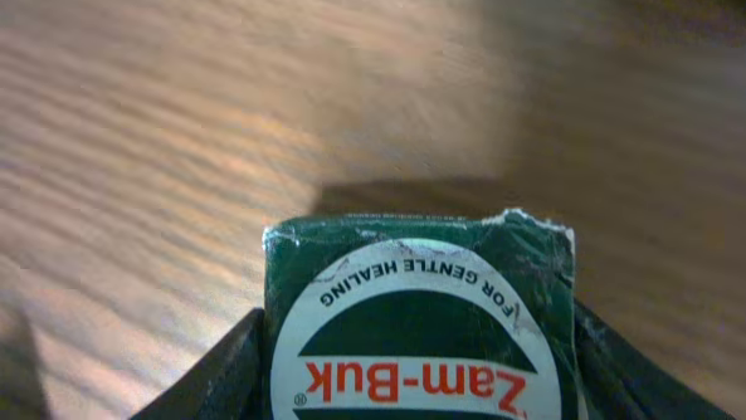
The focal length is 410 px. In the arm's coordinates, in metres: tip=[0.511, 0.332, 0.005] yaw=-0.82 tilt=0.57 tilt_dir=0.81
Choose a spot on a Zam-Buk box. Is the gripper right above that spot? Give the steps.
Zam-Buk box: pixel (422, 332)
Going straight down, the gripper lands at: (398, 341)
Gap right in the picture: about 0.005 m
Gap up in the picture: about 0.007 m
Picture right, in the arm's axes = (cos(yaw), sin(yaw)) = (cos(-0.82), sin(-0.82)) = (0.682, -0.731)
Picture up, in the arm's axes = (-sin(yaw), cos(yaw)) = (0.731, 0.682)
Move = gap right * picture right + gap up * picture up = 0.005 * (0.682, -0.731) + 0.007 * (0.731, 0.682) = (0.009, 0.001) m
Target = tip + move = (0.511, 0.332) + (0.009, 0.001) = (0.520, 0.333) m
Distance to move = sqrt(0.009^2 + 0.001^2) = 0.009 m
Lined up (within 0.02 m)? 0.009 < 0.02, so yes
